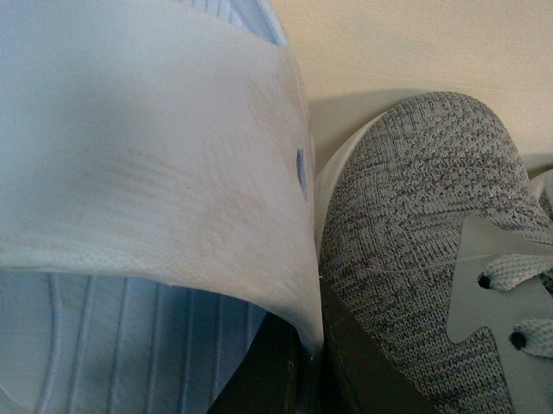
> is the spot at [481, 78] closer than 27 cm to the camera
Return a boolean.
True
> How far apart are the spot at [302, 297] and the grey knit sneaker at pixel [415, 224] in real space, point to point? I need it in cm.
Approximately 4.9 cm.
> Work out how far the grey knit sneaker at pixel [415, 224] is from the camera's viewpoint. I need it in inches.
Approximately 4.1 in.
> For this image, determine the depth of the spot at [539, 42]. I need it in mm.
Approximately 135 mm.
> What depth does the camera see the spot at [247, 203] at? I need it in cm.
Approximately 6.8 cm.
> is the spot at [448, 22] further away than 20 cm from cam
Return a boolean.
False
